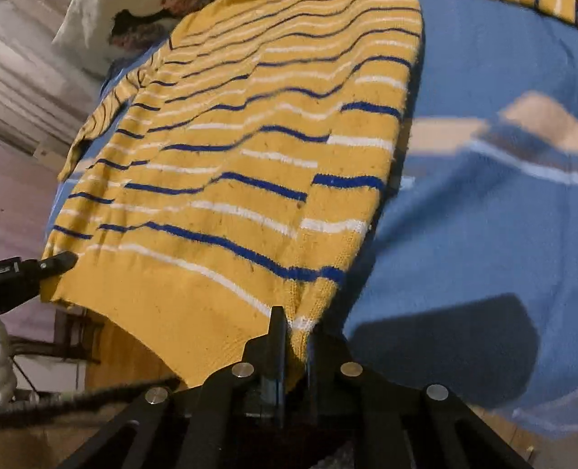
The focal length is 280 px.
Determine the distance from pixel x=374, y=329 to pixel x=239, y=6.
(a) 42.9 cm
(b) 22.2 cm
(a) 42.9 cm

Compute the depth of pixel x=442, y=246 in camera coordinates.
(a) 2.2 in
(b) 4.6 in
(b) 4.6 in

